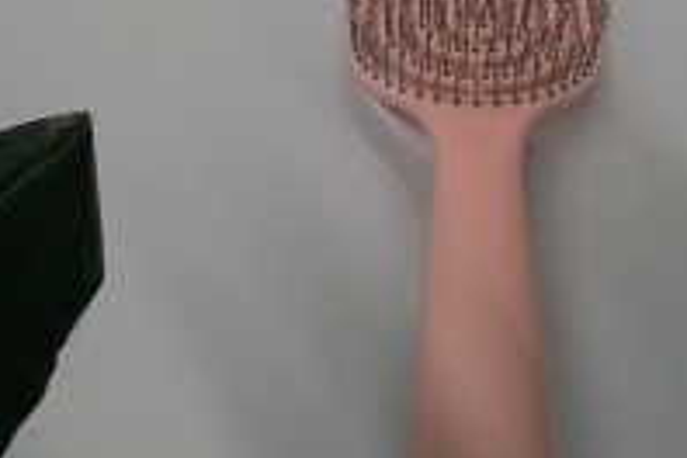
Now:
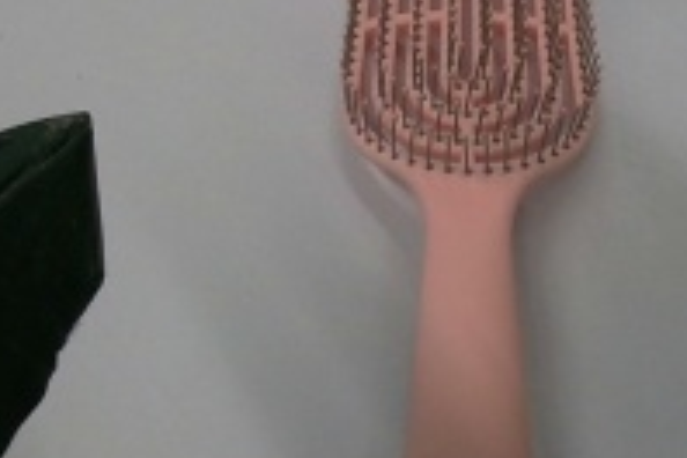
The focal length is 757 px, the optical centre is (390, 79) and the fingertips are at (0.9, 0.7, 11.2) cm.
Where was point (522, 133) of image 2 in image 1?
[531, 68]
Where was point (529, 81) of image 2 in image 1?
[536, 20]
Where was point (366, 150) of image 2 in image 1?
[372, 86]
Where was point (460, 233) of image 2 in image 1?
[470, 168]
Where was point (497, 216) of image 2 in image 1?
[508, 150]
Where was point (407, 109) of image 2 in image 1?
[414, 46]
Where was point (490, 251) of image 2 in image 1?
[501, 186]
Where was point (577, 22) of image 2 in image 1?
out of view
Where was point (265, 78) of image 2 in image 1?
[270, 23]
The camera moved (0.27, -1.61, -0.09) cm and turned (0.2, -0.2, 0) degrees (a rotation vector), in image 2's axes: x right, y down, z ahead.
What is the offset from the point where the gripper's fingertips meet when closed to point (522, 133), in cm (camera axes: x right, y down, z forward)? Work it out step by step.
Same point in image 1: (531, 68)
Lens distortion: small
Without the rotation = (531, 68) rotated by (-0.2, 0.2, 0) degrees = (534, 71)
Parallax in y = 71 - 133 = -62 px
Pixels from centre = 71 - 79 = -8 px
Depth = (focal length * move down - pixels from centre * move ahead) / parallax = (757 * (-1.61) - (-8) * (-0.09)) / (-62) = (-1218.77 - 0.72) / (-62) = -1219.49 / (-62) = 19.7 cm
Right of the camera = (x - centre x) * depth / focal length = (522 - 390) * 19.7 / 757 = 3.4 cm
Down from the camera = (y - centre y) * depth / focal length = (133 - 79) * 19.7 / 757 = 1.4 cm
Offset = (right, down, depth) - fingertips = (3.4, 1.4, 19.7) - (0.9, 0.7, 11.2) = (2.5, 0.7, 8.5) cm
Between the fingers? no
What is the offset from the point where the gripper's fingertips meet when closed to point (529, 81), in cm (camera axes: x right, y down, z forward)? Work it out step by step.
Same point in image 1: (536, 20)
Lens distortion: small
Without the rotation = (536, 20) rotated by (-0.2, 0.2, 0) degrees = (539, 23)
Parallax in y = 23 - 81 = -58 px
Pixels from centre = 23 - 79 = -56 px
Depth = (focal length * move down - pixels from centre * move ahead) / parallax = (757 * (-1.61) - (-56) * (-0.09)) / (-58) = (-1218.77 - 5.04) / (-58) = -1223.81 / (-58) = 21.1 cm
Right of the camera = (x - centre x) * depth / focal length = (529 - 390) * 21.1 / 757 = 3.9 cm
Down from the camera = (y - centre y) * depth / focal length = (81 - 79) * 21.1 / 757 = 0.1 cm
Offset = (right, down, depth) - fingertips = (3.9, 0.1, 21.1) - (0.9, 0.7, 11.2) = (3.0, -0.6, 9.9) cm
Between the fingers? no
